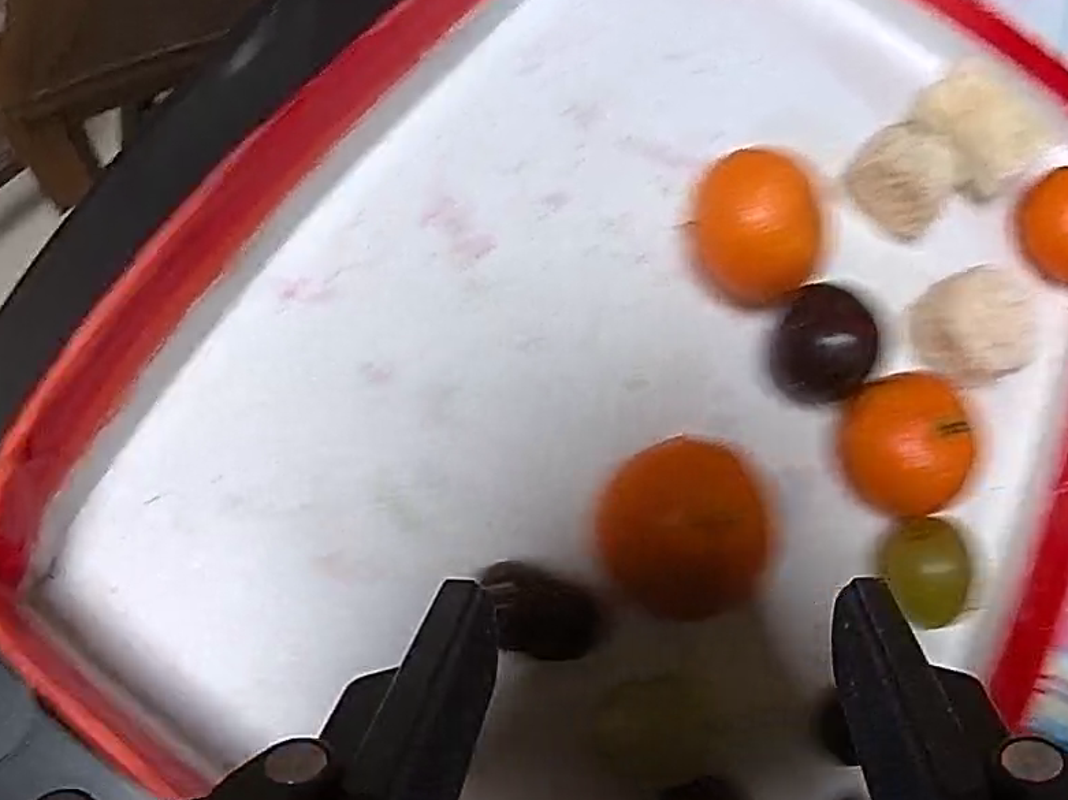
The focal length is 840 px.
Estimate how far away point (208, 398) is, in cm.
16.8
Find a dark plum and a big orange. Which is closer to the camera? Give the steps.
Dark plum: pixel (825, 341), depth ≈ 18.6 cm
Big orange: pixel (685, 528), depth ≈ 15.4 cm
Depths: 15.4 < 18.6
Closer: big orange
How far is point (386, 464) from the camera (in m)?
0.173
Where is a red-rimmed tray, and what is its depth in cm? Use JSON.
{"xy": [22, 430], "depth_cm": 12.8}
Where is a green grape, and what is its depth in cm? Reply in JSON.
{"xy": [661, 724], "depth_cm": 15.0}
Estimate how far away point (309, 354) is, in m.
0.178
